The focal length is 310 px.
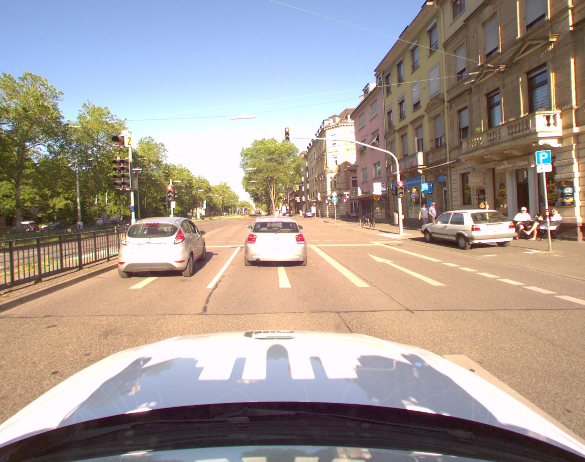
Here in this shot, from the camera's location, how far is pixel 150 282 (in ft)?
22.0

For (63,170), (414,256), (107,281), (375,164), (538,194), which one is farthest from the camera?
(63,170)

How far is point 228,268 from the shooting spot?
830 centimetres

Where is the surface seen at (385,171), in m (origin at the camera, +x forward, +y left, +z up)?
(29.94, -8.60, 5.56)

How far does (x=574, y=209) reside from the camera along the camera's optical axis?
12.4m

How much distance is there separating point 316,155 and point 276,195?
13.0 m

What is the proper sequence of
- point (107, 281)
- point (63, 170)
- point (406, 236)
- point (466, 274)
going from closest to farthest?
point (107, 281)
point (466, 274)
point (406, 236)
point (63, 170)

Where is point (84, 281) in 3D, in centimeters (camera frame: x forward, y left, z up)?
(679, 478, -115)

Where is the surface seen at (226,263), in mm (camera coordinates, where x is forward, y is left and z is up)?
(9254, 2017, -948)

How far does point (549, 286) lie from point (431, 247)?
672 centimetres

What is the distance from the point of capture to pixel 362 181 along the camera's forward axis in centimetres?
3659

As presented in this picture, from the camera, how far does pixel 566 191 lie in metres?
12.5

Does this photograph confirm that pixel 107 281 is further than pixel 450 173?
No

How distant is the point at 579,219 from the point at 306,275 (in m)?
11.1

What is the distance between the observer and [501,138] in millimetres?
14248

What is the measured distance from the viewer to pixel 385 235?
62.2ft

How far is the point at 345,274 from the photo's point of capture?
784 cm

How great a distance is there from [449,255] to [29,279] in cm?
1194

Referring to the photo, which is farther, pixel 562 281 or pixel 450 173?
pixel 450 173

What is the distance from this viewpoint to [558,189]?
1291 cm

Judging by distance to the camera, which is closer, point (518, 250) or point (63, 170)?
point (518, 250)

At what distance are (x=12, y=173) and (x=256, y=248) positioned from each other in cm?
4328

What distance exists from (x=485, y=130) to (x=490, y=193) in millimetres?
3342
